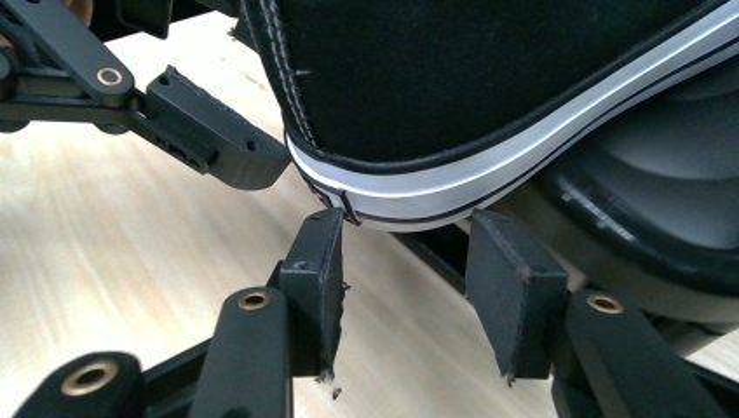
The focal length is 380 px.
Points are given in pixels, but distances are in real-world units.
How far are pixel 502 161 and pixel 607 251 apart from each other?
0.05 m

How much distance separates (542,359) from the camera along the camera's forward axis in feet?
0.24

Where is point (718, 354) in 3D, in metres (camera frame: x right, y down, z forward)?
(0.179, 0.075, 0.193)

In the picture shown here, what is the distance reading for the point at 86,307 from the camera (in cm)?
21.0

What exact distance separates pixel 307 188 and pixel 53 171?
0.639 feet

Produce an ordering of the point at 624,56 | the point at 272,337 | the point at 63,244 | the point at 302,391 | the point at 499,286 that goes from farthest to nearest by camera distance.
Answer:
the point at 63,244 > the point at 302,391 > the point at 624,56 > the point at 499,286 > the point at 272,337

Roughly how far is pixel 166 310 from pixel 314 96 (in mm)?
161

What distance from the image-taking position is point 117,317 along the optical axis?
0.676ft

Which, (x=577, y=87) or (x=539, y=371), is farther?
(x=577, y=87)

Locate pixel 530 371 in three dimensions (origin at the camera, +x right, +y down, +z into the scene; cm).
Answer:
(3.2, 3.2, 7.4)

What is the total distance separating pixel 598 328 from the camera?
0.194ft

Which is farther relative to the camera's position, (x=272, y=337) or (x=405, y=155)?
(x=405, y=155)

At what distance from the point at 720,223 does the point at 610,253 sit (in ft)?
0.10

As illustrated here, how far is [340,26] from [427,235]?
0.15 m

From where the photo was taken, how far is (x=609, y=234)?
0.362ft

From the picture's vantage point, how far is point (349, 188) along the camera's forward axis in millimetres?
113

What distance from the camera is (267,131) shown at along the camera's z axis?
311 mm

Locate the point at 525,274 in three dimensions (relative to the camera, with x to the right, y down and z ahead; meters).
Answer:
(0.029, 0.012, 0.069)

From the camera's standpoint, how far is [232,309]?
63 millimetres

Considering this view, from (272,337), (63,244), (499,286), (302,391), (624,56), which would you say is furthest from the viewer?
(63,244)

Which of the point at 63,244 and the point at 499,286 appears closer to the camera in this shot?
the point at 499,286

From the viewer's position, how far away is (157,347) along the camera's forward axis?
19.6cm

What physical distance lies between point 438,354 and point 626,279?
0.11 m
